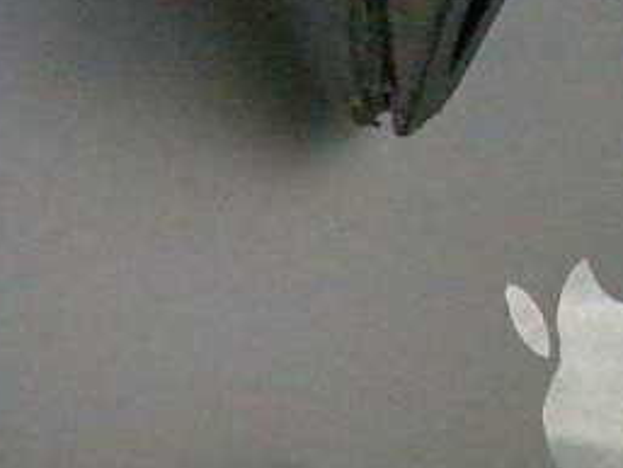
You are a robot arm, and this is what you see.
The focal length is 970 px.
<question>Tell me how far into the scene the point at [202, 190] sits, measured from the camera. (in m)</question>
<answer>approximately 0.104 meters</answer>
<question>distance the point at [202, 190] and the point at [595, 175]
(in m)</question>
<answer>approximately 0.065 meters</answer>
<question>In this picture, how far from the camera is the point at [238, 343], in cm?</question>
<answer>approximately 10.3 centimeters</answer>
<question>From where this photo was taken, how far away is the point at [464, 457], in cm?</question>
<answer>approximately 11.8 centimeters</answer>
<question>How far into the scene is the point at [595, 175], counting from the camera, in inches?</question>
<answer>approximately 5.6 inches</answer>
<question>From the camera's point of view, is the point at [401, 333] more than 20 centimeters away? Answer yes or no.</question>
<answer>no</answer>
